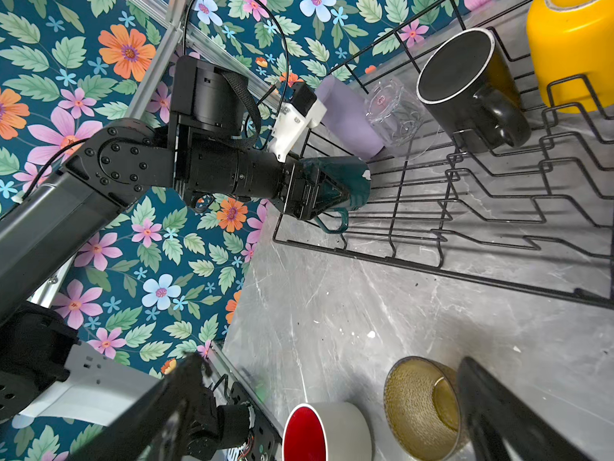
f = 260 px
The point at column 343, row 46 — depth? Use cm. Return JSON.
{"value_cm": 59.7}

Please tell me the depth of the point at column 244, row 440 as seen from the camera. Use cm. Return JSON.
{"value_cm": 48.8}

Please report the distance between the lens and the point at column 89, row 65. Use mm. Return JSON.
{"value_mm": 631}

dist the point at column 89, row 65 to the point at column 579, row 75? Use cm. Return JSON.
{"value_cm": 88.5}

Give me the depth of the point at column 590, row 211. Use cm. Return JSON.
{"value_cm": 22.2}

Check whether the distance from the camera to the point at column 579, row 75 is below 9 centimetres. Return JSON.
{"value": false}

